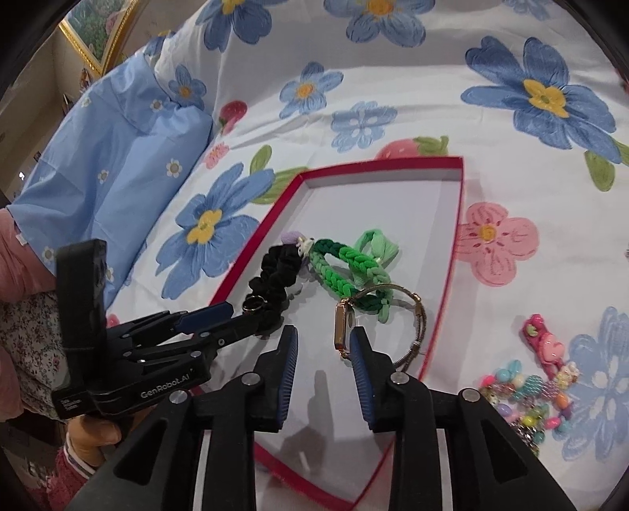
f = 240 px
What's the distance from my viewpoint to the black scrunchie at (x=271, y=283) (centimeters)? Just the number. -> 21.6
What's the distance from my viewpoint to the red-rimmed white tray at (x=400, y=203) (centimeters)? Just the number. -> 22.4
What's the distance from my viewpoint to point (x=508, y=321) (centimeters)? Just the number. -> 11.9
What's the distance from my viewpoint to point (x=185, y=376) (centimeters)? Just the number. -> 11.3
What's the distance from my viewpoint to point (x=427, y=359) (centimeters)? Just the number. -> 11.0
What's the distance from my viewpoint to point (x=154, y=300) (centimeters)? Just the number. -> 34.4
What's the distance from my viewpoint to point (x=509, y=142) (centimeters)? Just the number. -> 18.1
